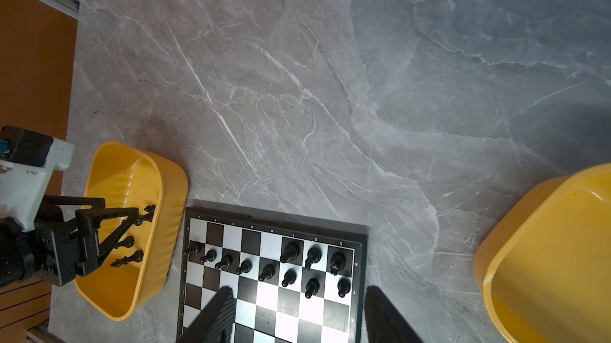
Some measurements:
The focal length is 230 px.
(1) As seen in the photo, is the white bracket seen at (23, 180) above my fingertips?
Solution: yep
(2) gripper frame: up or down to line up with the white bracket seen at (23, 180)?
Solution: down
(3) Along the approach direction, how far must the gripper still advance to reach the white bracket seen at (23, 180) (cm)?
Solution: 13.3
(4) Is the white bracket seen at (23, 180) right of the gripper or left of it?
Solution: left
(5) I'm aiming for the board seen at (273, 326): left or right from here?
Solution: left
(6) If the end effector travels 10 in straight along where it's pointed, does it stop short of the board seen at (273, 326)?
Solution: nope
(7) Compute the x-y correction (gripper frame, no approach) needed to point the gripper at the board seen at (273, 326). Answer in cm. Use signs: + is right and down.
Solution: (-3.3, 23.6)
